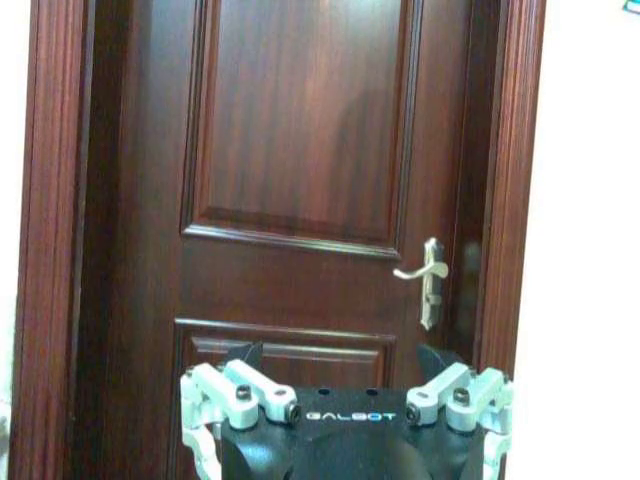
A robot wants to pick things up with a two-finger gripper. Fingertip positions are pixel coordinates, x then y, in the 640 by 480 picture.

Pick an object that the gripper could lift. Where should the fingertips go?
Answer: [[415, 260], [415, 281]]

